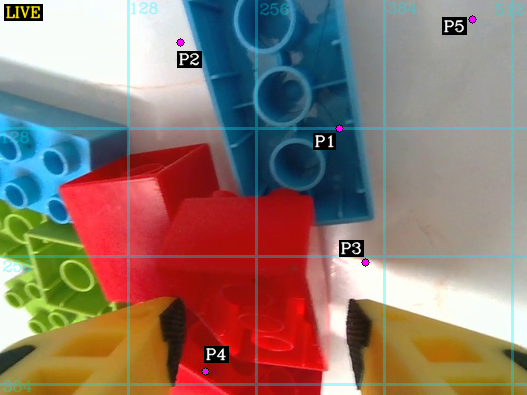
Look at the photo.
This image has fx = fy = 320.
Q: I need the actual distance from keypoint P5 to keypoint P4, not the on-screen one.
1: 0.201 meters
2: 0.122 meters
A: 2
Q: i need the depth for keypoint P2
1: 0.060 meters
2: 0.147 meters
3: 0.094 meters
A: 3
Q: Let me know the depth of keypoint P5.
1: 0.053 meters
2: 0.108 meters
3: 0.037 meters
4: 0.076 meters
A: 4
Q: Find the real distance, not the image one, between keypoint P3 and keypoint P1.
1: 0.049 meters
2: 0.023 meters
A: 1
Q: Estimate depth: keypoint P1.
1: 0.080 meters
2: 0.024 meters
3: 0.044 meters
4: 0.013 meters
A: 1
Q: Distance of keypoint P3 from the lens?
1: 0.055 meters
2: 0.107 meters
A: 2
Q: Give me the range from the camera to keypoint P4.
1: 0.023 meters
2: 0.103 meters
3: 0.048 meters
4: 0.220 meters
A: 2
